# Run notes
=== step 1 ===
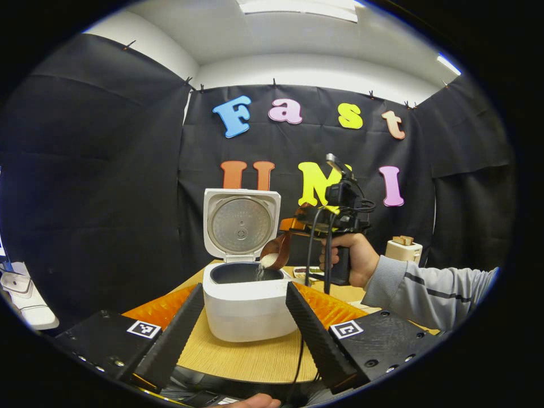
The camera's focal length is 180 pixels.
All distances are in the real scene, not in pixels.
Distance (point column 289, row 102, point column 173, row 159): 0.947 meters
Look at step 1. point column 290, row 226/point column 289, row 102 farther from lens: Point column 289, row 102
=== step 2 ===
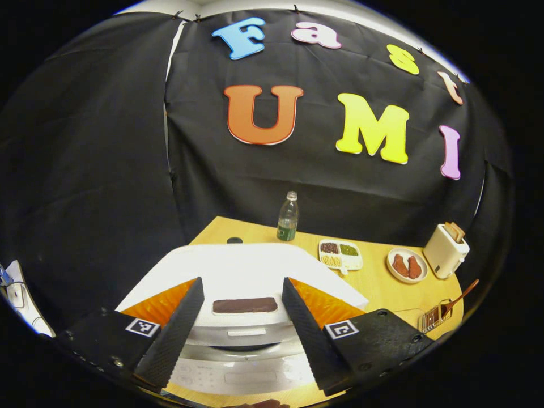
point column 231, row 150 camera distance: 0.681 meters
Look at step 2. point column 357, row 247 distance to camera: 0.613 meters
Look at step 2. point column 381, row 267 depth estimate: 0.500 meters
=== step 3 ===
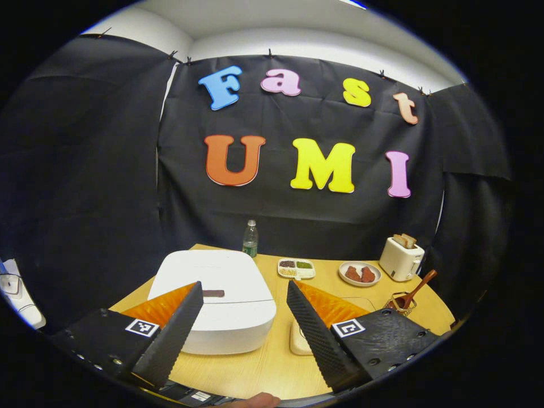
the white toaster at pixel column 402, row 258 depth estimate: 0.575 meters
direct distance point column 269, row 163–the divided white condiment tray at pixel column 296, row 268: 0.632 meters
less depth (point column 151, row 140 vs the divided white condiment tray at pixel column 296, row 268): The divided white condiment tray at pixel column 296, row 268
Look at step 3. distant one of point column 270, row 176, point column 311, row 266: Point column 270, row 176
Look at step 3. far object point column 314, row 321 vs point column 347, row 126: Point column 347, row 126
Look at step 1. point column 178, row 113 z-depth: 1.059 meters
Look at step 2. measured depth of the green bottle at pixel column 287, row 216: 0.561 meters
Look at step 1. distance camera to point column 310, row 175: 1.091 meters
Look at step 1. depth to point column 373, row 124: 1.107 meters
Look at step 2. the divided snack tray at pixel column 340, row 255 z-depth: 0.540 meters
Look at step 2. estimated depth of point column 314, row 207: 0.751 meters
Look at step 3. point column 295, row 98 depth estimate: 0.927 meters
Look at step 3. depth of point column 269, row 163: 0.980 meters
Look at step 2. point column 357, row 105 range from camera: 0.559 meters
